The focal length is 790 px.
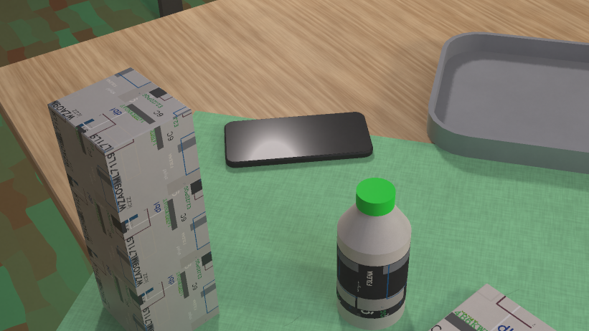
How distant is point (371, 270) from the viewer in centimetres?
61.3

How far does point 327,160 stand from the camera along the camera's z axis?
2.729 feet

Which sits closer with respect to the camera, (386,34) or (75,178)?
(75,178)

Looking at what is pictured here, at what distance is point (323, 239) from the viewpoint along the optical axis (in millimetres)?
743

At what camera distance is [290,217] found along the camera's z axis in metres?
0.77

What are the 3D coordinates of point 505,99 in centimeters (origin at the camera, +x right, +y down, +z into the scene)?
(24.3, -7.6, 90.5)

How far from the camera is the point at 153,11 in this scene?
2842 mm

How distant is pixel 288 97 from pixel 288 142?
0.337ft

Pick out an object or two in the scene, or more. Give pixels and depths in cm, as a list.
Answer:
- phone [296,140]: 85.0 cm
- box [139,203]: 55.0 cm
- bottle [372,257]: 60.4 cm

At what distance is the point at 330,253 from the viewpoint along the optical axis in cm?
72.8

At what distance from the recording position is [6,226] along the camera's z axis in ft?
6.53

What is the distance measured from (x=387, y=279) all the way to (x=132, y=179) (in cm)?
21.8

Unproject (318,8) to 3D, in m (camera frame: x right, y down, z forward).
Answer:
(0.033, -0.219, 1.097)

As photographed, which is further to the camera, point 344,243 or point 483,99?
point 483,99

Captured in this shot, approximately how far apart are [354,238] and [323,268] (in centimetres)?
11.6

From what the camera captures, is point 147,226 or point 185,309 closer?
point 147,226

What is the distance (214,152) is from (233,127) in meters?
0.04

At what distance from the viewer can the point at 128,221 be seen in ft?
1.81
